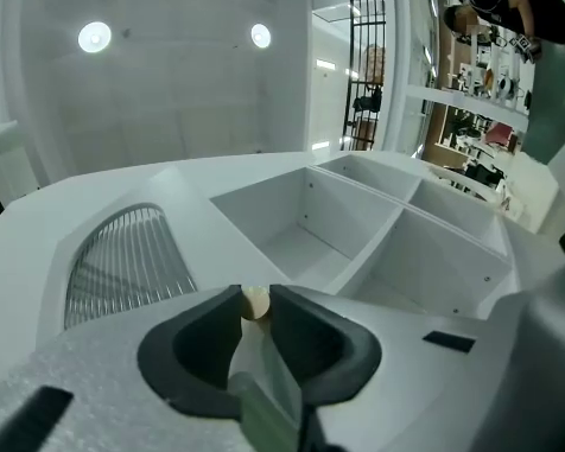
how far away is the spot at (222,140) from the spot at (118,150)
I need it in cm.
251.1 cm

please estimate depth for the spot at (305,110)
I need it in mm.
4015 mm

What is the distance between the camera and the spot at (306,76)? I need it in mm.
3481 mm

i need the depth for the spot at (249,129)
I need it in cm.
433.8 cm

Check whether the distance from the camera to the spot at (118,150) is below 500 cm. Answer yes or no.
yes

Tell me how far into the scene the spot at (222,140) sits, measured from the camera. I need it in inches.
158.9 in

